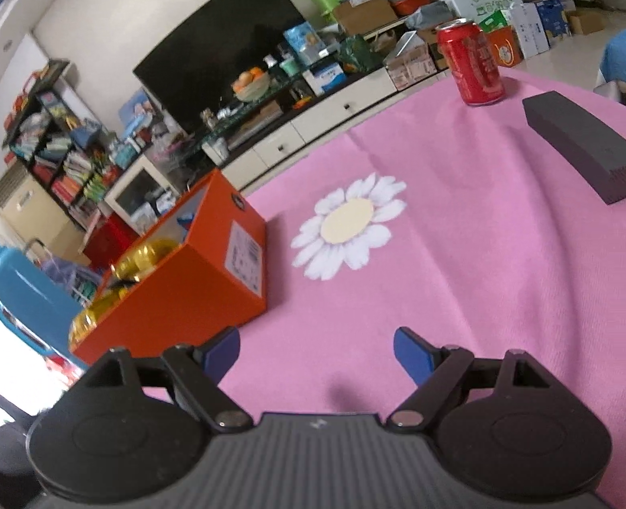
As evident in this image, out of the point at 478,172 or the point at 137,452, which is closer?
the point at 137,452

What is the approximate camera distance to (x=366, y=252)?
25.2 centimetres

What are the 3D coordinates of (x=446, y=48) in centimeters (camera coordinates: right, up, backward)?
(15.7, 24.8, -27.0)

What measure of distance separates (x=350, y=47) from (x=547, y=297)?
1.44 metres

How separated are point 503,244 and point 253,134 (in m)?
1.53

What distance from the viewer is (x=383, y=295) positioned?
0.692 ft

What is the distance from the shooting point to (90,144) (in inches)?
64.21

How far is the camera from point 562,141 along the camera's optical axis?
17.1 centimetres

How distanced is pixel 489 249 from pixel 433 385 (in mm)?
148

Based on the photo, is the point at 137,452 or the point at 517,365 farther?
the point at 517,365

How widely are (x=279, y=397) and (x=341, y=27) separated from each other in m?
1.75

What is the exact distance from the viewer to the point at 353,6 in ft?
3.75

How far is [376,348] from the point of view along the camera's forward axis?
0.607 feet

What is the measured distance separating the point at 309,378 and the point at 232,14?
5.903ft

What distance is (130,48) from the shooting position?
1.46 metres

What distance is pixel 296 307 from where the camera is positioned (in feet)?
0.84

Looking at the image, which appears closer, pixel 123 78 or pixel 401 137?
pixel 401 137

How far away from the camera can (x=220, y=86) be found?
1481 millimetres

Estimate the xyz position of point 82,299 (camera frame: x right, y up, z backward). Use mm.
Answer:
(-1215, -229, -1217)

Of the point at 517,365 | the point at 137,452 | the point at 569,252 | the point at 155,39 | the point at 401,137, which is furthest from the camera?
the point at 155,39

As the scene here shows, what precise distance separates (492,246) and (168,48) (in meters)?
1.91

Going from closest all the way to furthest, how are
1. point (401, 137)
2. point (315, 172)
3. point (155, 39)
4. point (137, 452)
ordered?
point (137, 452) < point (401, 137) < point (315, 172) < point (155, 39)

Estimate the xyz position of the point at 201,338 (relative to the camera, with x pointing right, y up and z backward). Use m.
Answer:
(-0.115, -0.085, -0.284)
